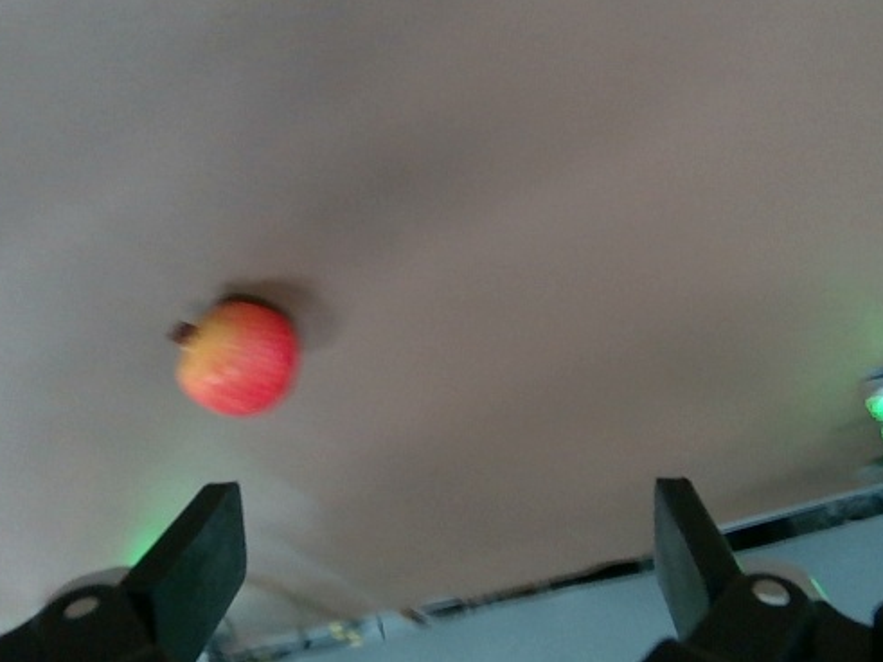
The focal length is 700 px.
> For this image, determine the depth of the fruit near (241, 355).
44.9 centimeters
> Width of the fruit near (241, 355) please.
8.0 centimeters
